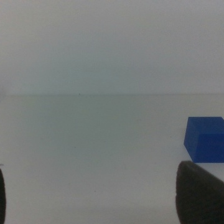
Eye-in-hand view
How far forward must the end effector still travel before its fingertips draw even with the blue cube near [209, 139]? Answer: I'd say 10.0 in.
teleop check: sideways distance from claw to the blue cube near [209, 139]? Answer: Should be 6.9 in right.
